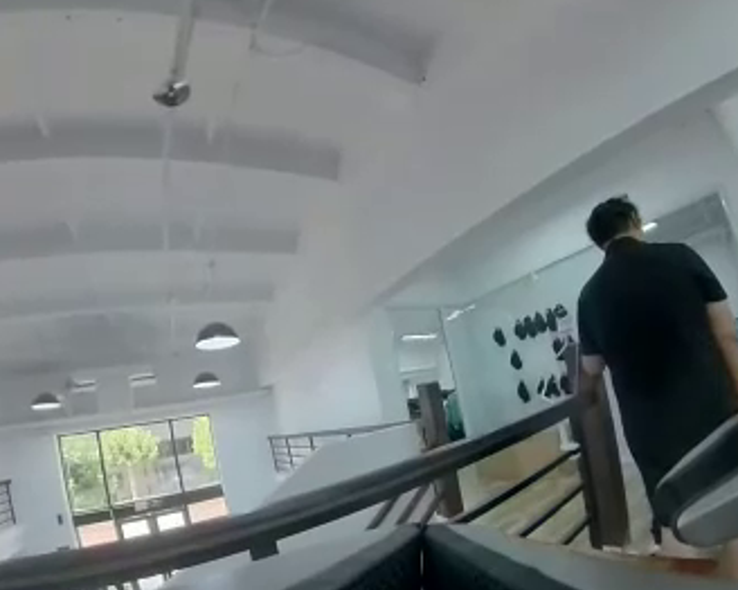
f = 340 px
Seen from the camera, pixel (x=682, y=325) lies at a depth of 93 centimeters.
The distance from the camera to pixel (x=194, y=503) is 539 centimeters.
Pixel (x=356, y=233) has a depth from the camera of 349 centimeters.
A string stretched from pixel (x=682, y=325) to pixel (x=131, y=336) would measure 682 centimeters.
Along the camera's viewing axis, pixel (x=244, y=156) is 322 centimeters out.
